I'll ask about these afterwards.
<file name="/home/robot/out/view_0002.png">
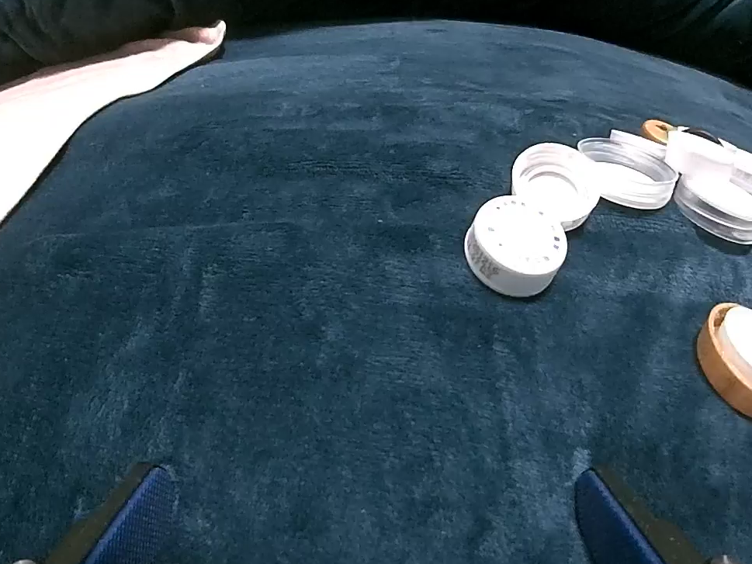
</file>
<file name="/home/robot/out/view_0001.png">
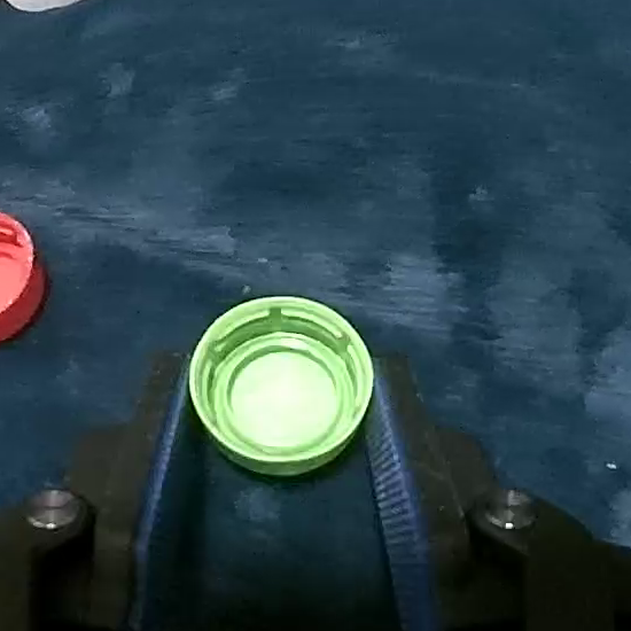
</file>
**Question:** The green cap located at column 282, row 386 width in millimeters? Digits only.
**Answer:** 31

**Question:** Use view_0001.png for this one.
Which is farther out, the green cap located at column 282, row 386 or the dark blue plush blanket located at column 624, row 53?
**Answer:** dark blue plush blanket

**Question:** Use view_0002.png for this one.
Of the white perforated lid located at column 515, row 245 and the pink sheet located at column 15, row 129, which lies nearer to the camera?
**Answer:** white perforated lid

